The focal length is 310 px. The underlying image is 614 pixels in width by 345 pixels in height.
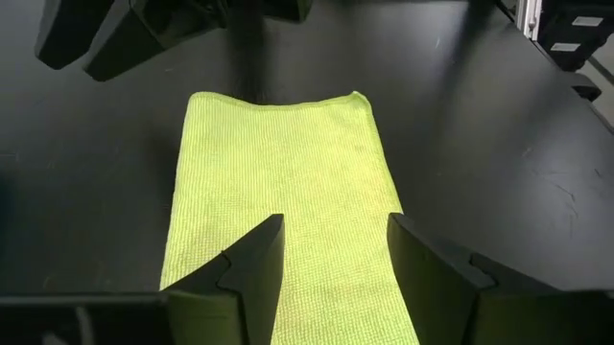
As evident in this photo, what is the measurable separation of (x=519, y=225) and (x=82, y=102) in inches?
14.03

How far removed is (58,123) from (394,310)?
28.4cm

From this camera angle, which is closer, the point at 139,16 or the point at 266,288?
the point at 266,288

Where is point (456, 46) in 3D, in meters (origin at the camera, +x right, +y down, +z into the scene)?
(0.169, -0.149, 0.355)

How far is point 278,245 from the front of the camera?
0.295 feet

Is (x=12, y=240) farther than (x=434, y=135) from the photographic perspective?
No

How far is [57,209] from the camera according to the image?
0.201m

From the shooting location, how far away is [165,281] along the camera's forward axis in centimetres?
17.9

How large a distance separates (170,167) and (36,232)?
87 mm

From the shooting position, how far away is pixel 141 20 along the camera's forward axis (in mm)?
155

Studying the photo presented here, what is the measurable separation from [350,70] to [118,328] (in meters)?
0.310

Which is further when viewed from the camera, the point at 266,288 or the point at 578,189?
the point at 578,189

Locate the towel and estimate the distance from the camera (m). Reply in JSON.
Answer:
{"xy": [278, 164], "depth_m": 0.236}

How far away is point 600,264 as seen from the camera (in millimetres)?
206

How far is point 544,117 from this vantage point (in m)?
0.289

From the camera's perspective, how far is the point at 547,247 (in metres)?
0.211

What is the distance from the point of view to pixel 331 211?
0.215 metres

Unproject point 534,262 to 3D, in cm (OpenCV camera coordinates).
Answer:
(15.0, 5.8, 20.4)
